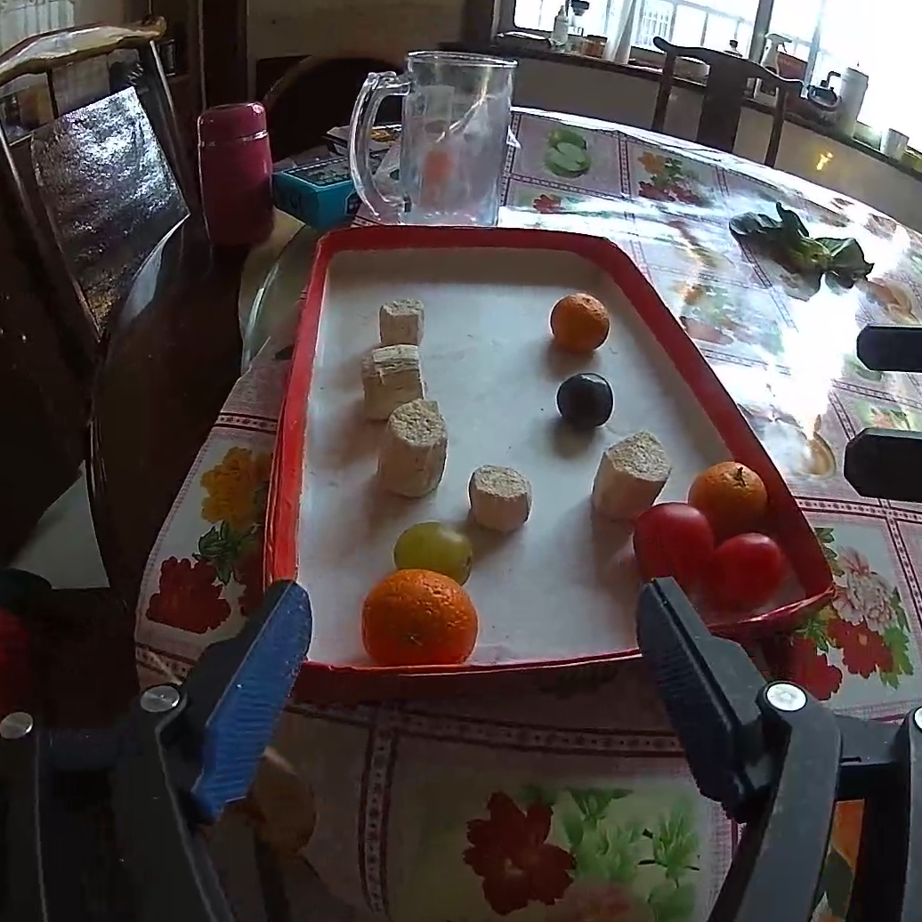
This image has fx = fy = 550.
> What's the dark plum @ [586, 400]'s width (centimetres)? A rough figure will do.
about 3 cm
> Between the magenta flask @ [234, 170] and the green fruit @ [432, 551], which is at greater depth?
the magenta flask
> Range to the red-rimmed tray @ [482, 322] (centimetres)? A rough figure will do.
about 33 cm
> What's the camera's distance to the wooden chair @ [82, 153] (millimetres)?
about 454 mm
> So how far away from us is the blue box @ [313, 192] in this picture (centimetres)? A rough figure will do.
about 40 cm
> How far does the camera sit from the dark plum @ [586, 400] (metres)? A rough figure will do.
about 0.26 m
